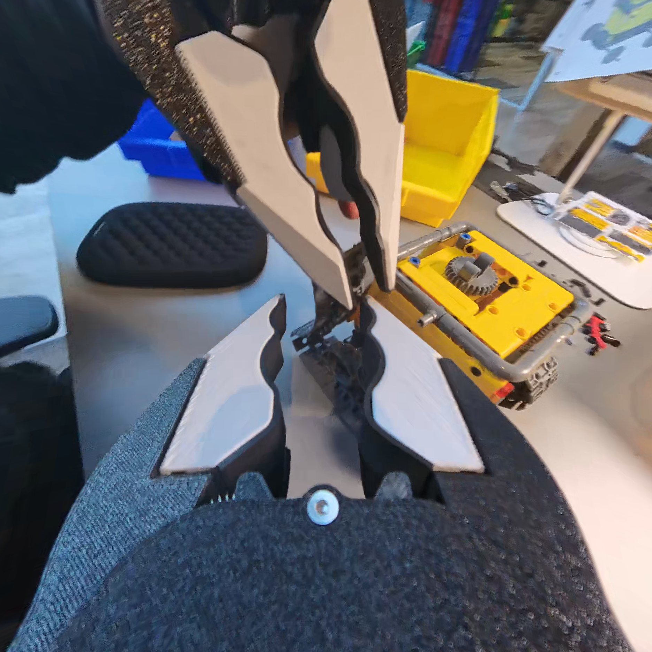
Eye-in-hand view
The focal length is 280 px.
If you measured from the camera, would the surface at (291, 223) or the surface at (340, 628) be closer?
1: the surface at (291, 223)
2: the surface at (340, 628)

2

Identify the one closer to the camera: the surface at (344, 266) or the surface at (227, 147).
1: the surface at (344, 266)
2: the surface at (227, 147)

2

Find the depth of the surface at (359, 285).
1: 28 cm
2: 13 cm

2

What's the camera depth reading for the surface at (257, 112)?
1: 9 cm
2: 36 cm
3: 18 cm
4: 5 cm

1

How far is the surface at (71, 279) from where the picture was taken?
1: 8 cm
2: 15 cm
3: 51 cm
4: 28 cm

4

